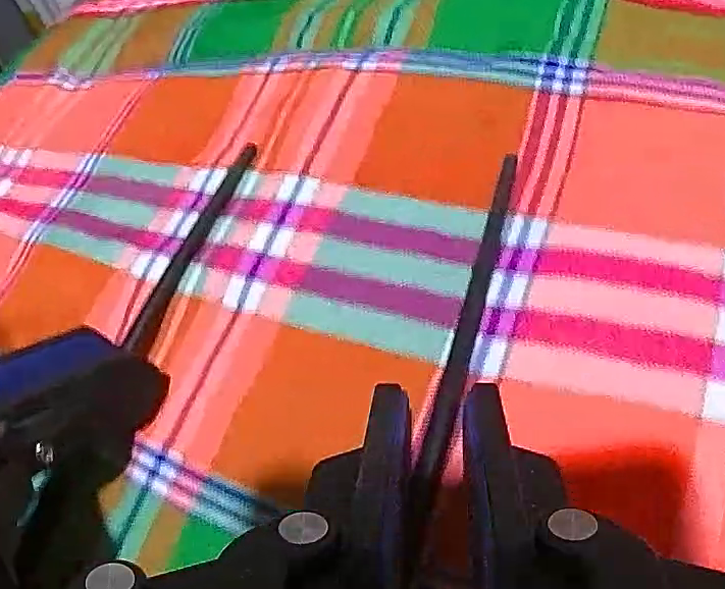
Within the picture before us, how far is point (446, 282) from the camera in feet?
0.480

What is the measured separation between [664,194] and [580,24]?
7.1 centimetres

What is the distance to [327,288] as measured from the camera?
15.6 centimetres

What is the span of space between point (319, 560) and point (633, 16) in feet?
0.588

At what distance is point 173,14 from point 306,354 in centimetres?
20.7

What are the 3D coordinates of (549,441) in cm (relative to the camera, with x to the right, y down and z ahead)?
(3.6, 3.0, 11.9)

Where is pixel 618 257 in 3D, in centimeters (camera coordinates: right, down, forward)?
(5.8, -0.8, 13.4)

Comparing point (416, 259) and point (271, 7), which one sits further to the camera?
point (271, 7)

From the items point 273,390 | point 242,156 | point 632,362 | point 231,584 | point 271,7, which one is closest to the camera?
point 231,584

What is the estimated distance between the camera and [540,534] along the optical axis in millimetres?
78

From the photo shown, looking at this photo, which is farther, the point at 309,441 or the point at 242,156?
the point at 242,156

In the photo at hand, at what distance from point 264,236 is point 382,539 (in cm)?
10.8

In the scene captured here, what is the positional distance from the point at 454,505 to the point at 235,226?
0.329 feet

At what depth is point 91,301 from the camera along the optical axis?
0.592ft

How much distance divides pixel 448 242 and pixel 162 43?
184 mm

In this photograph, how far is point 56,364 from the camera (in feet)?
0.472

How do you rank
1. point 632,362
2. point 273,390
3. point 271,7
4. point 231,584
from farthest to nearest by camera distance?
point 271,7 > point 273,390 > point 632,362 > point 231,584

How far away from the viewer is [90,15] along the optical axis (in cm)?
31.4

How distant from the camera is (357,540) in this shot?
0.261ft

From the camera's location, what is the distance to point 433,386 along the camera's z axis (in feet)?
0.438

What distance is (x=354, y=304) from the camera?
151 mm

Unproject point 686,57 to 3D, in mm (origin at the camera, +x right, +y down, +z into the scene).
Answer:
(94, -69, 157)

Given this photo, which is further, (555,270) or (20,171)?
(20,171)
